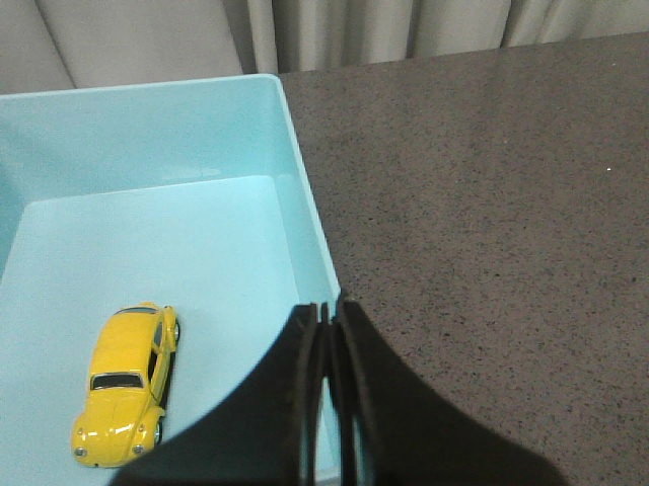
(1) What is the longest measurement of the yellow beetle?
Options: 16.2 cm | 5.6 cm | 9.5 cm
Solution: 9.5 cm
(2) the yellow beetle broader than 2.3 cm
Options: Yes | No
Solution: Yes
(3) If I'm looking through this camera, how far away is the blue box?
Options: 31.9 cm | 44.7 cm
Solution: 44.7 cm
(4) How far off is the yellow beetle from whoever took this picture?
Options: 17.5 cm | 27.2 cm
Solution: 27.2 cm
